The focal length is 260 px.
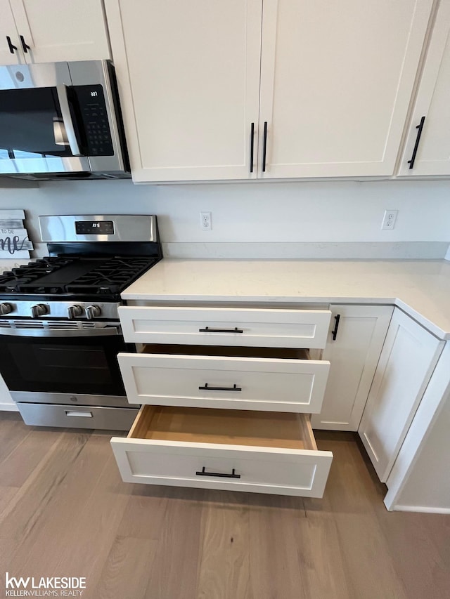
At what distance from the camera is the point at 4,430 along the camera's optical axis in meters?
1.58

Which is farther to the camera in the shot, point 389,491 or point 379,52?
point 389,491

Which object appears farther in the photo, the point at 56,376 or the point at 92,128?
the point at 56,376

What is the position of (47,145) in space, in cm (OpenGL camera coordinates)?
(-76, 66, -112)

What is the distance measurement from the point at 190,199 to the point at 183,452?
1.25 metres

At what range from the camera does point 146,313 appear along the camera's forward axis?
1046 mm

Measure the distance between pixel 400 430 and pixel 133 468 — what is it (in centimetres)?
107

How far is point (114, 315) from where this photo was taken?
112 centimetres

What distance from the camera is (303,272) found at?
4.25 ft

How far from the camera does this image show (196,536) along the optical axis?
1.07 m

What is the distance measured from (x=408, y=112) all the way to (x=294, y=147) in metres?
0.44

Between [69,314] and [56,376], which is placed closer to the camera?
[69,314]

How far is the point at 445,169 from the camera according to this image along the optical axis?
1.09 m

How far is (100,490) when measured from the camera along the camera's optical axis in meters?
1.25

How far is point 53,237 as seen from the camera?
156cm

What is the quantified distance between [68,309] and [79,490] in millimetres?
888

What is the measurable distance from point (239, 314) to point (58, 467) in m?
1.28

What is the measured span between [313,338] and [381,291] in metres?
0.36

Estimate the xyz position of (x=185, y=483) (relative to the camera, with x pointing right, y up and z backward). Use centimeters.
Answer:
(-16, -74, -105)

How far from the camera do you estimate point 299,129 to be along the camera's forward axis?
1075 mm

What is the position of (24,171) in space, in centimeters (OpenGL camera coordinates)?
(-89, 57, -116)
